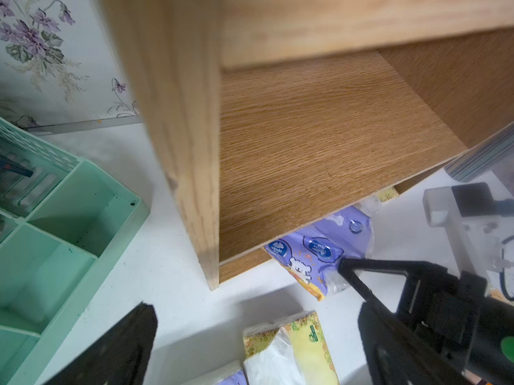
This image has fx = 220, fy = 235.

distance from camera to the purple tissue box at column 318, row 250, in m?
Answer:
0.254
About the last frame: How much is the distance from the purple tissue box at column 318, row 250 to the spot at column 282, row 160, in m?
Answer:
0.116
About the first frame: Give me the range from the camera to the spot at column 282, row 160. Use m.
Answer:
0.199
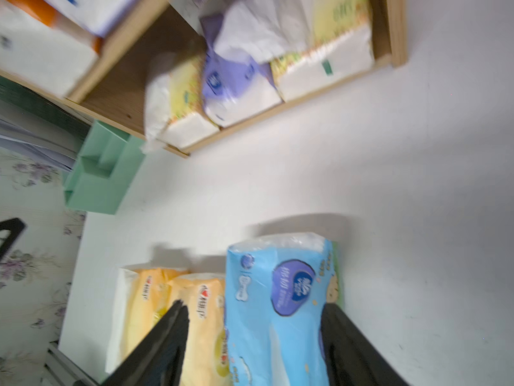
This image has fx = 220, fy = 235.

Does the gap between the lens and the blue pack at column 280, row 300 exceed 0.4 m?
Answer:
no
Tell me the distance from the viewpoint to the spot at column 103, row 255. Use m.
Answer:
0.459
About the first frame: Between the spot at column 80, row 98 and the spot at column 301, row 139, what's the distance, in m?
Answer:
0.395
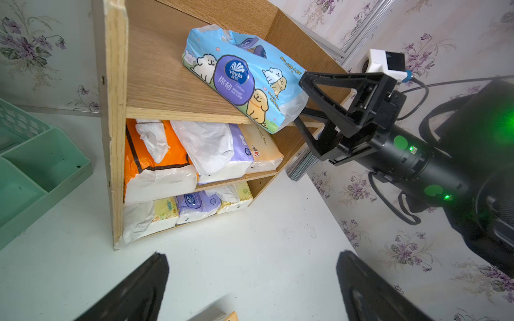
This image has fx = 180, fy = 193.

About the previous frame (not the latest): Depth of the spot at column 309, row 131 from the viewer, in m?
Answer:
0.250
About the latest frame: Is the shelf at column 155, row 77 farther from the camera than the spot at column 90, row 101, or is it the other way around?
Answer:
spot at column 90, row 101
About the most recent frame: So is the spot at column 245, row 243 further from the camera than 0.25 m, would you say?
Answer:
yes
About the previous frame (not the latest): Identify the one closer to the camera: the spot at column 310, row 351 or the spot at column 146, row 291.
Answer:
spot at column 310, row 351
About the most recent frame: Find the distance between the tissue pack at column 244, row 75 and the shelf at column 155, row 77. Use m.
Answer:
0.092
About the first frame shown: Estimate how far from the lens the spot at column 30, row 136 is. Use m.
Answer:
0.266
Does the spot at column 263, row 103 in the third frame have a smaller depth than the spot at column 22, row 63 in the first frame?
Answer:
yes
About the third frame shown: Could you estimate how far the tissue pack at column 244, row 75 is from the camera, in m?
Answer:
0.204
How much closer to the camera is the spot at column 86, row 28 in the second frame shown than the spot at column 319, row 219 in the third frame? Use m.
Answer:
0.503
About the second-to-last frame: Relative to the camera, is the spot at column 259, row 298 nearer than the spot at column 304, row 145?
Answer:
yes
